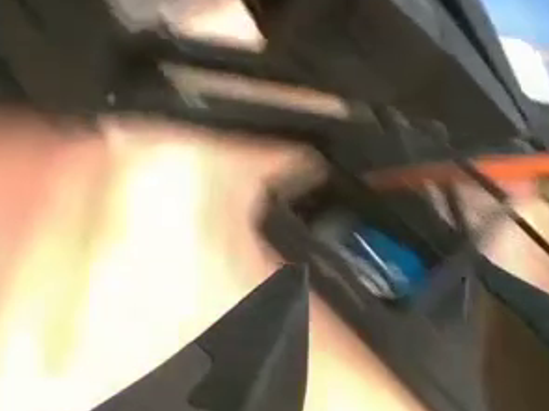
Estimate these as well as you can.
Prompt: Between the surface at (99,274) and the surface at (244,41), how much farther out is the latter?
Response: 0.099 m

Prompt: is the surface at (436,151) nearer to camera compared to the surface at (255,404)
Response: no

Prompt: Which is further into the scene, the surface at (244,376) or the surface at (548,45)?
Response: the surface at (548,45)

Prompt: Can you tell how far the surface at (386,352) is from the camera?
Response: 0.302 m

